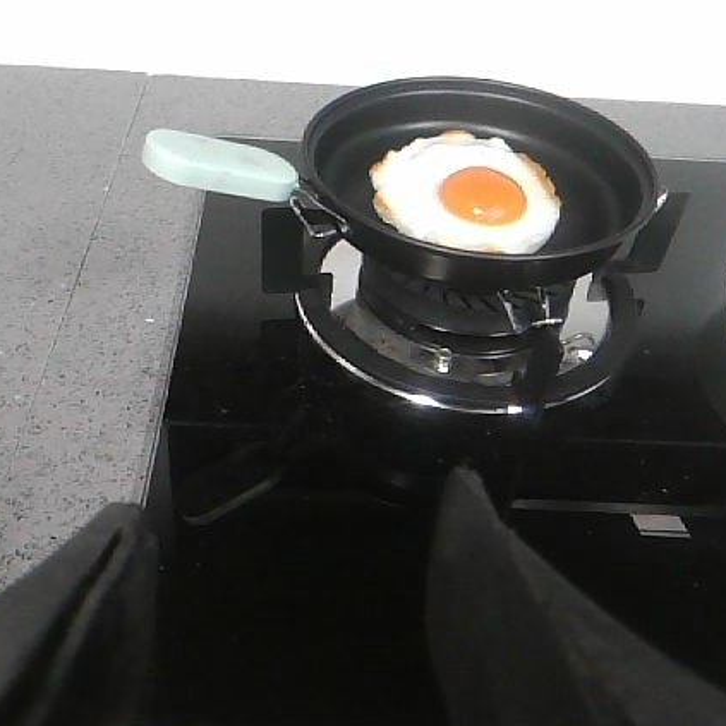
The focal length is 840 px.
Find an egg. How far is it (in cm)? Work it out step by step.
Location: (459, 189)
Endpoints: (371, 171), (558, 209)
Span in the image = sqrt((558 - 371)^2 + (209 - 171)^2) = 191 px
Actual span ≈ 9.0 cm
Depth = focal length * actual span / span in the image = 840 * 9.0 / 191 = 39.6 cm
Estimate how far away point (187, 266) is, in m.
0.48
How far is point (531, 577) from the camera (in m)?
0.10
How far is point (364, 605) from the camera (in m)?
0.32
